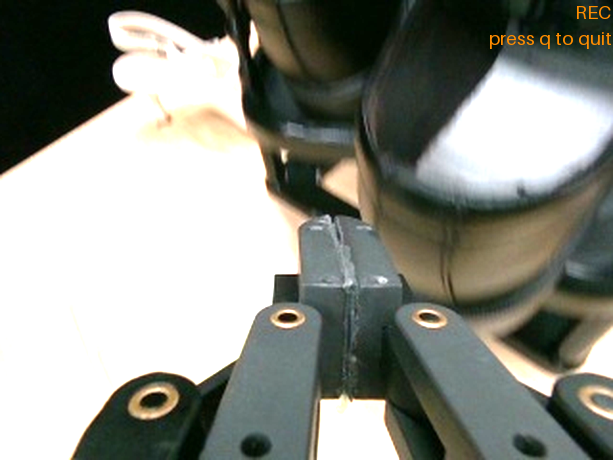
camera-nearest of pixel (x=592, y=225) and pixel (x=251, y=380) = pixel (x=251, y=380)
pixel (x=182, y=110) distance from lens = 47 cm
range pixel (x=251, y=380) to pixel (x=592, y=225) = 18 cm
